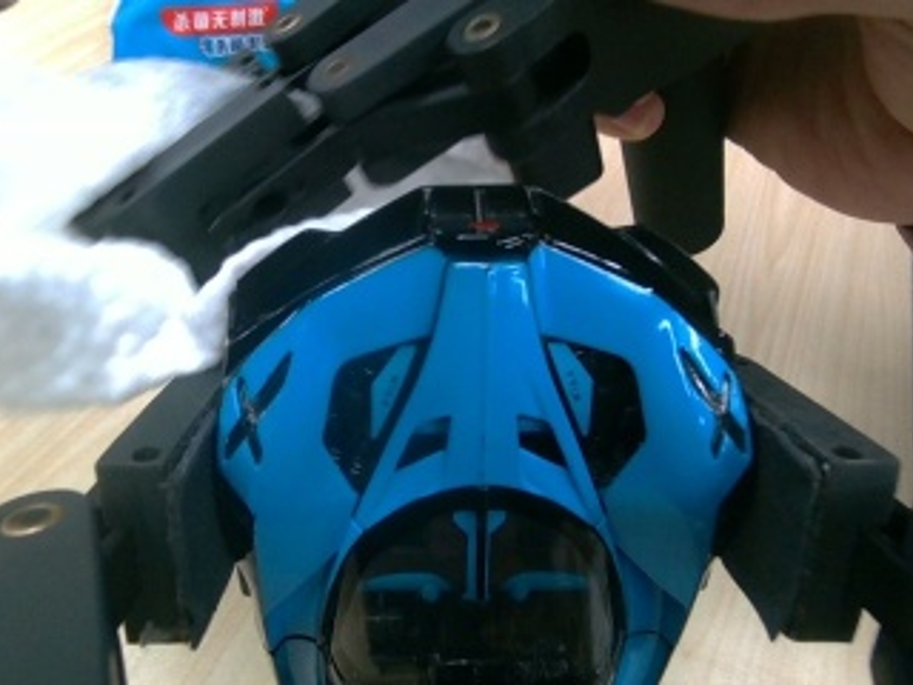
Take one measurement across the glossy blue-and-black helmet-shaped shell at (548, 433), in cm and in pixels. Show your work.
Real size ≈ 6.2 cm
Edges: (215, 433), (748, 433)
Size in the image = 748 − 215 = 533 px
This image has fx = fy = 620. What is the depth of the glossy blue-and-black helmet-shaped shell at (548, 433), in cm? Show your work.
Distance = focal length × real size / size in the image = 620 × 6.2 / 533 = 7.2 cm
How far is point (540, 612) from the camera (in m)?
0.070
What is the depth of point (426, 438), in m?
0.068
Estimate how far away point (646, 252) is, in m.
0.071
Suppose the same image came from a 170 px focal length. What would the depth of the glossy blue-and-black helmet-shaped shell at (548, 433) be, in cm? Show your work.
Distance = focal length × real size / size in the image = 170 × 6.2 / 533 = 2.0 cm
